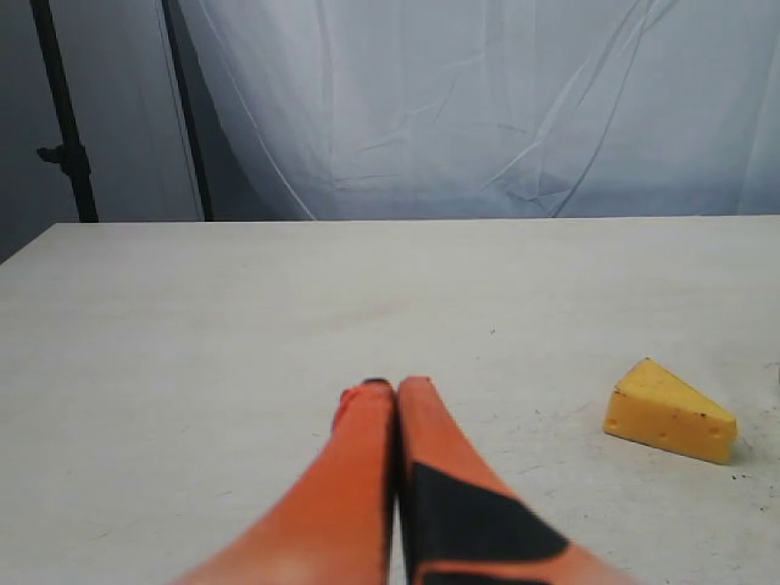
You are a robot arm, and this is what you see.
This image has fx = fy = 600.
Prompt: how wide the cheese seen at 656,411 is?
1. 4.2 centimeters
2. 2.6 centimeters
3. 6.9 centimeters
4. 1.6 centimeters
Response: 1

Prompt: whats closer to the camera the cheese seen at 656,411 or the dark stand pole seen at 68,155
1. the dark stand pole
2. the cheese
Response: 2

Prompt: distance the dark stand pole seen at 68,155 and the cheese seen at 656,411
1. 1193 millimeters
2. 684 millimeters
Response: 2

